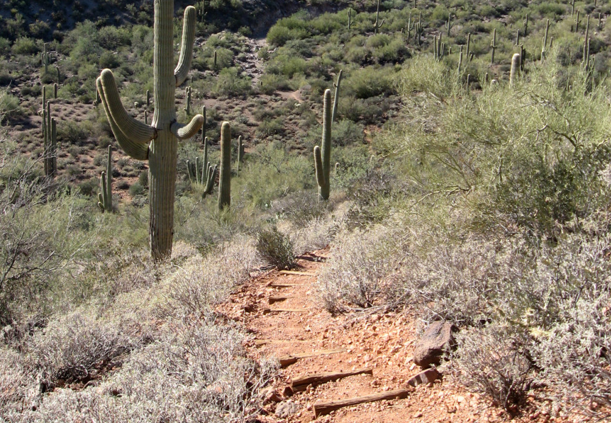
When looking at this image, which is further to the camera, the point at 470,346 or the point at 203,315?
the point at 203,315

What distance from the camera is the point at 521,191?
5596mm

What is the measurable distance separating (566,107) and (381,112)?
25.7 meters

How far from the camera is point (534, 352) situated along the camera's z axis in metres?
3.44

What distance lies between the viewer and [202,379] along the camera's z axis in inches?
147

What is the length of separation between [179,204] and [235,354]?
557 inches

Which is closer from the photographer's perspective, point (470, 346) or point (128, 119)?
point (470, 346)

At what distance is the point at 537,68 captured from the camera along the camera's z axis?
7.56 meters

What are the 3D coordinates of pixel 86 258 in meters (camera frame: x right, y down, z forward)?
(-3.24, 0.69, 8.16)

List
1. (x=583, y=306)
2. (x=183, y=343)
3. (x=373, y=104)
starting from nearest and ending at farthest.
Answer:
(x=583, y=306), (x=183, y=343), (x=373, y=104)

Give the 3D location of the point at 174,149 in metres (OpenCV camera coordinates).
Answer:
(-2.23, -1.05, 9.42)

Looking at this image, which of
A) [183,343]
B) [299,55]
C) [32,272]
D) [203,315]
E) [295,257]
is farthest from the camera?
[299,55]

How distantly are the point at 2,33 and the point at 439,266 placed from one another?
144ft

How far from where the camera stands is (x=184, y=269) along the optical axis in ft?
20.3

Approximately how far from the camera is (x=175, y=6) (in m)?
46.1

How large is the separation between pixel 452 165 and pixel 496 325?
11.8ft

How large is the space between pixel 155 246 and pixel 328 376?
5.69 metres

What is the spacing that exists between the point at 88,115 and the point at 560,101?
3000 centimetres

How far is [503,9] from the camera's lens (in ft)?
148

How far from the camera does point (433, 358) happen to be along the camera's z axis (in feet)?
13.5

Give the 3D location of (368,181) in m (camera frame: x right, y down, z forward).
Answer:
(1.39, -0.66, 12.15)

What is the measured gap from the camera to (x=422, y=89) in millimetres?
8015

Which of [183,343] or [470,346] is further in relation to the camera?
[183,343]
